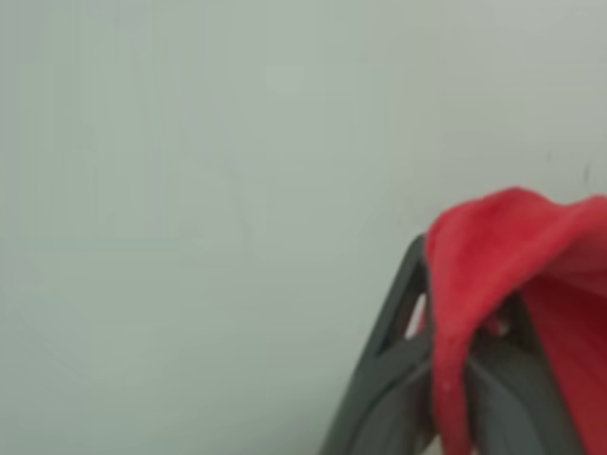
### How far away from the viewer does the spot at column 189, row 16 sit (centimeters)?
It's about 44.8 cm away.

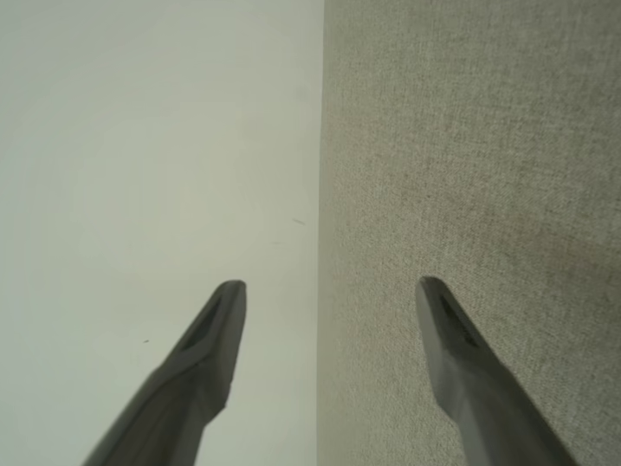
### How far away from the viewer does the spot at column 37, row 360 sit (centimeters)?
It's about 63.8 cm away.

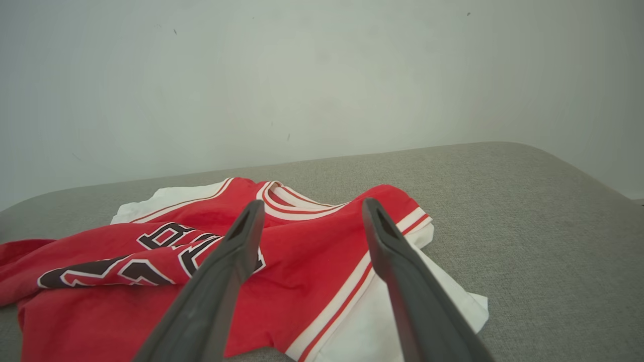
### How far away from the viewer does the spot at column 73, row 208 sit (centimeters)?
It's about 36.7 cm away.

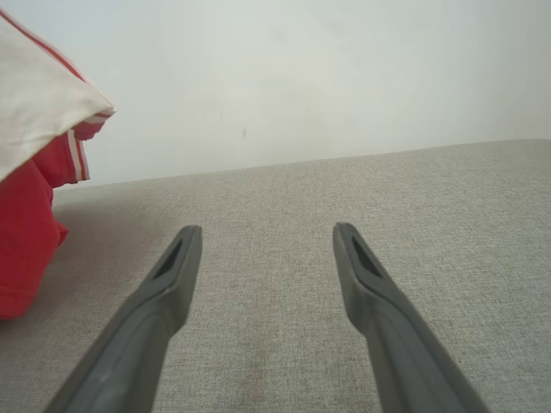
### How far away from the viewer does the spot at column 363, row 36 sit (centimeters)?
It's about 47.4 cm away.

